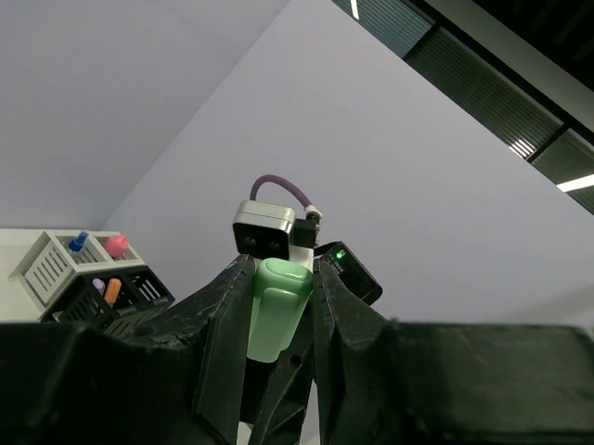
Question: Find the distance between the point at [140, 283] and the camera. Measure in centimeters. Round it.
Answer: 81cm

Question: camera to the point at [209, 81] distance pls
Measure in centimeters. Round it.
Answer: 92cm

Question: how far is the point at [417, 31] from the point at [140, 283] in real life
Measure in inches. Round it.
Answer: 95in

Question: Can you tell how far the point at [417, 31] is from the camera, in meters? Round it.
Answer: 2.39m

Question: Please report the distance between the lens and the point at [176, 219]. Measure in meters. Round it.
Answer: 0.98m

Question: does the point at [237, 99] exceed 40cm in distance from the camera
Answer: yes

